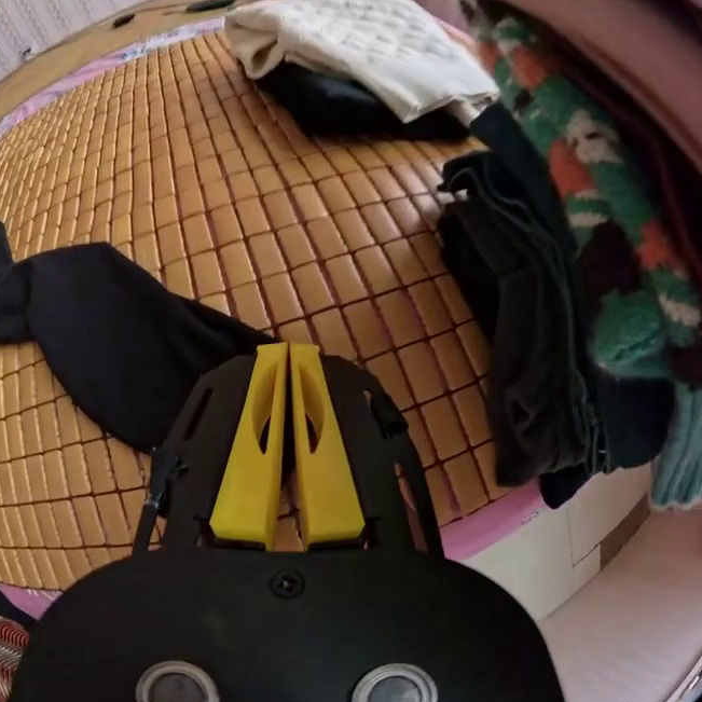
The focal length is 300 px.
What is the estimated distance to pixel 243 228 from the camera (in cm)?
22.3

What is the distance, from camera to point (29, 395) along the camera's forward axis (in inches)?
6.29

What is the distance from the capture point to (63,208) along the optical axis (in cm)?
21.3

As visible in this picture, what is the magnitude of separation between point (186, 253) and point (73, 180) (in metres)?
0.232

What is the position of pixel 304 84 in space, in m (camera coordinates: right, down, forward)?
(-0.031, -0.252, 0.217)

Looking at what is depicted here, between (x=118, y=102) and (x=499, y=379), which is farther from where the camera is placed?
(x=118, y=102)

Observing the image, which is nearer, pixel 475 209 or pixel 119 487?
pixel 119 487

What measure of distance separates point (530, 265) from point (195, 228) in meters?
0.255

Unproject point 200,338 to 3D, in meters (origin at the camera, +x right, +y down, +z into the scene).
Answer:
(-0.101, -0.009, 0.185)

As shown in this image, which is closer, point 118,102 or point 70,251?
point 70,251

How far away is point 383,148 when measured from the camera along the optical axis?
0.266 metres

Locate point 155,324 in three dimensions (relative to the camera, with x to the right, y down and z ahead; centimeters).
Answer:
(-13.9, -1.9, 18.5)

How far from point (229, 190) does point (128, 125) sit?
0.763ft

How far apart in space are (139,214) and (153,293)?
104 millimetres

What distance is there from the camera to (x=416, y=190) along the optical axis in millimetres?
253

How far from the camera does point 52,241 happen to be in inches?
7.81

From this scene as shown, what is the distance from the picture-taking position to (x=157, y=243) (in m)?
0.212

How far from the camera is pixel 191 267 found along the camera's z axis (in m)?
0.210

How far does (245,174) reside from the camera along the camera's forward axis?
0.240 m

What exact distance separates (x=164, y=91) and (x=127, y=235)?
293 millimetres

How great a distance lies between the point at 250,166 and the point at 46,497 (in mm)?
350
